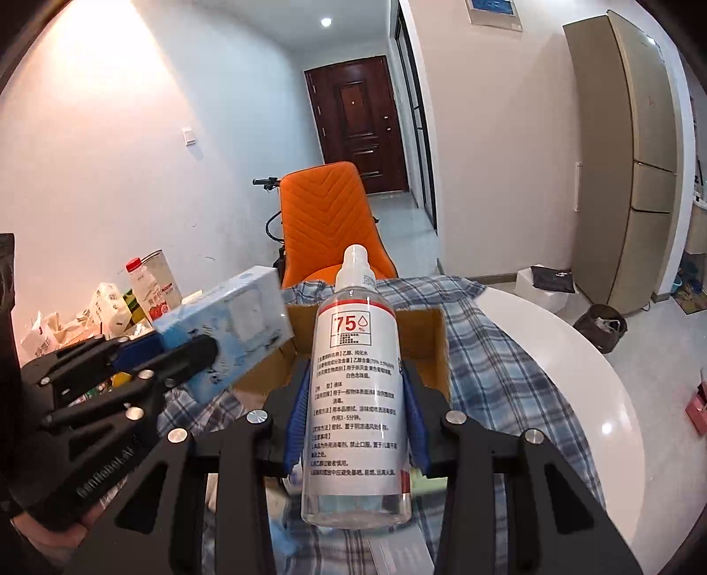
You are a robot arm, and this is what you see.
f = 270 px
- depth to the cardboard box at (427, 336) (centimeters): 31.9
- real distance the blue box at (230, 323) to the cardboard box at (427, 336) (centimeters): 23.7
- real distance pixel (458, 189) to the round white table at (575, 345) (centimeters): 128.7
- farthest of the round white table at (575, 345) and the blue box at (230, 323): round white table
